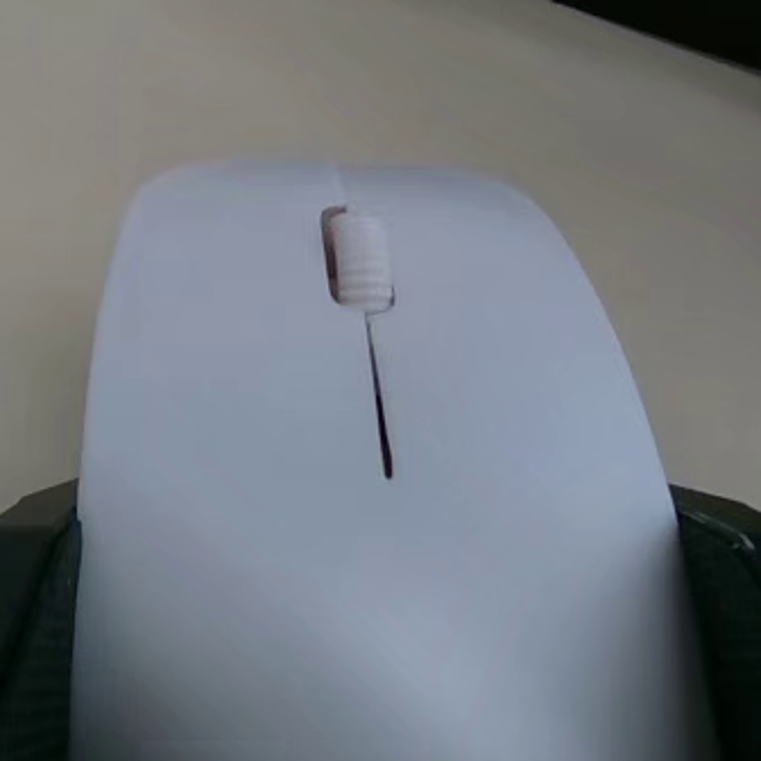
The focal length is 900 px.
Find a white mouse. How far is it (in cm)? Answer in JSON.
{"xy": [392, 714], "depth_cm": 6.9}
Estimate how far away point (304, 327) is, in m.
0.091
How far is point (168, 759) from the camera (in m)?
0.070
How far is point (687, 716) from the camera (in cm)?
7.4
